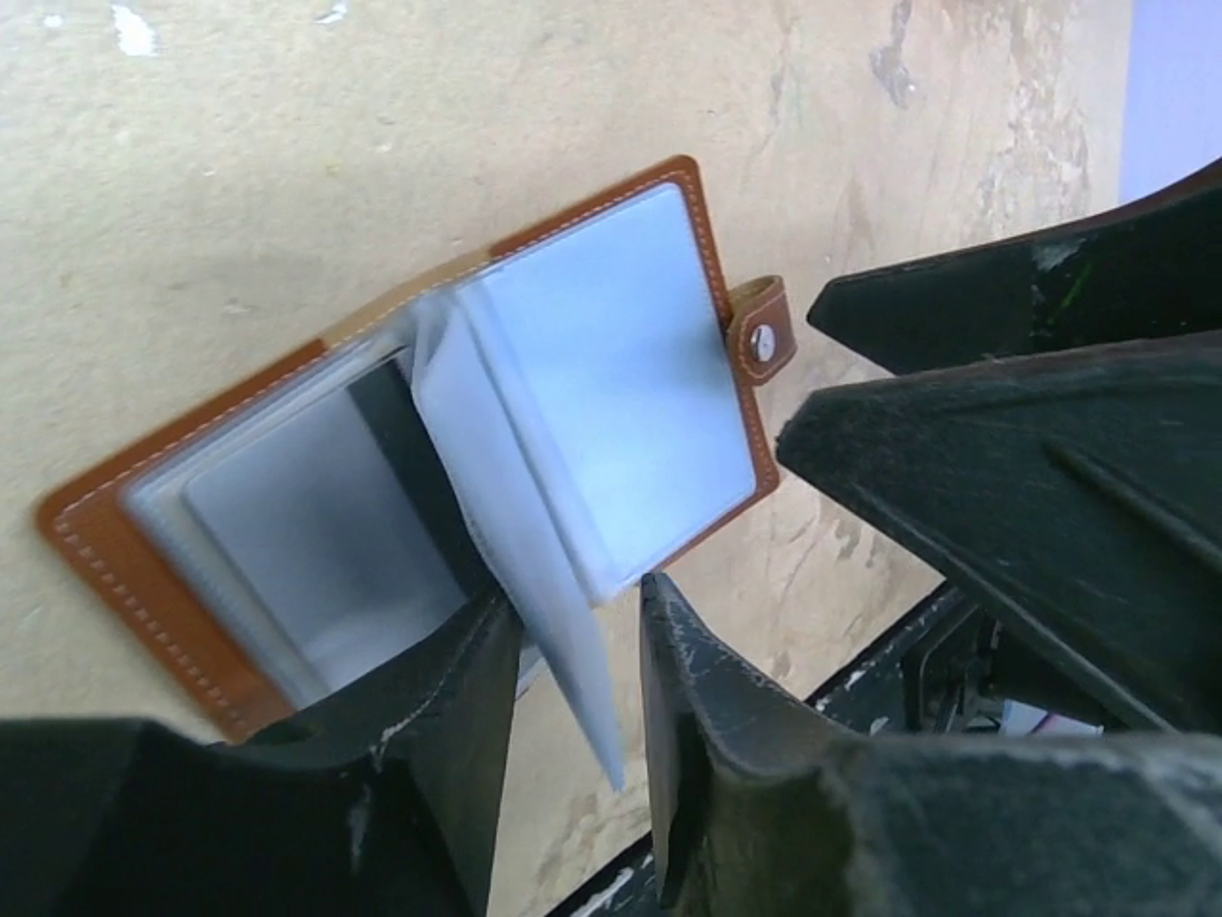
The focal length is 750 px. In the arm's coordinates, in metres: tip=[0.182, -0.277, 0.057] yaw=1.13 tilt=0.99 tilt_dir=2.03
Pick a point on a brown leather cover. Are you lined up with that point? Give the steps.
Brown leather cover: pixel (86, 526)
Where the gripper would land if lowered straight down: (478, 558)
Gap right in the image ≈ -0.074 m
Gap up in the image ≈ 0.017 m
Image right, in the arm's axes = (cos(yaw), sin(yaw)) = (cos(1.13), sin(1.13)) = (0.427, 0.904)
Image up, in the arm's axes = (-sin(yaw), cos(yaw)) = (-0.904, 0.427)
Move = gap right × image right + gap up × image up = -0.074 × (0.427, 0.904) + 0.017 × (-0.904, 0.427) = (-0.047, -0.060) m
New position = tip + move = (0.182, -0.277) + (-0.047, -0.060) = (0.135, -0.337) m
Length of the move = √((-0.047)² + (-0.060)²) = 0.076 m
Lined up (within 0.02 m)? 0.076 ≥ 0.02, so no
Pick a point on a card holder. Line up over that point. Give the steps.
Card holder: pixel (524, 297)
Where the gripper would land if lowered straight down: (478, 558)
Gap right in the image ≈ 0.007 m
Gap up in the image ≈ 0.060 m
Image right, in the arm's axes = (cos(yaw), sin(yaw)) = (cos(1.13), sin(1.13)) = (0.427, 0.904)
Image up, in the arm's axes = (-sin(yaw), cos(yaw)) = (-0.904, 0.427)
Move = gap right × image right + gap up × image up = 0.007 × (0.427, 0.904) + 0.060 × (-0.904, 0.427) = (-0.051, 0.032) m
New position = tip + move = (0.182, -0.277) + (-0.051, 0.032) = (0.131, -0.245) m
Length of the move = √((-0.051)² + 0.032²) = 0.060 m
Lined up before moving (within 0.02 m)? 0.060 ≥ 0.02, so no
